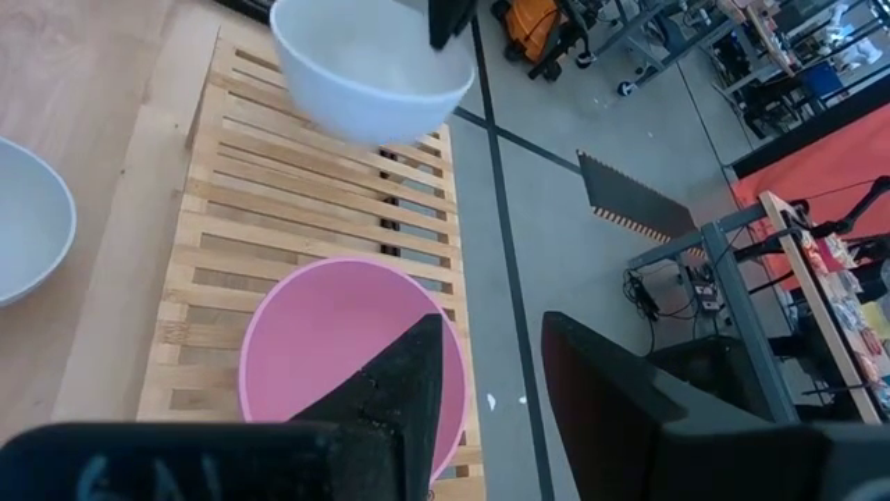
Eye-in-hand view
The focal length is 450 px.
<question>Sideways move to line up with the pink bowl at x=348, y=347, please. Measure in inches. No need to be exact. Positive means left.</question>
<answer>3</answer>
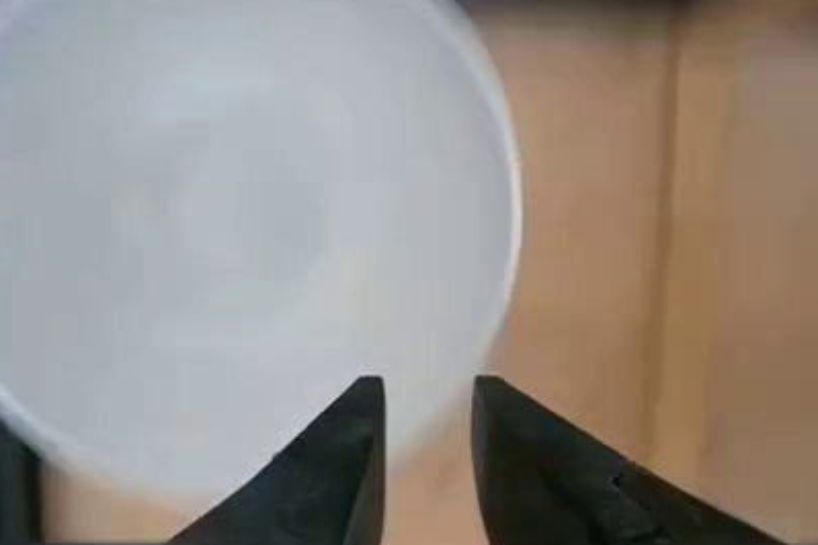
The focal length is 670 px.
<question>Sideways move to line up with the single white bowl at x=210, y=207, please. Measure in inches. No need to be exact. Count left as positive.</question>
<answer>3</answer>
